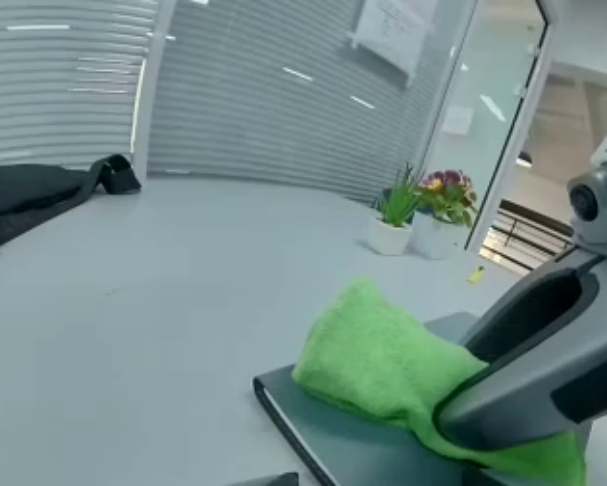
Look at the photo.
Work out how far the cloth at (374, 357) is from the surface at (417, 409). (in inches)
1.1 in

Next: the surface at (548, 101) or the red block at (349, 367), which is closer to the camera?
I can't spot any red block.

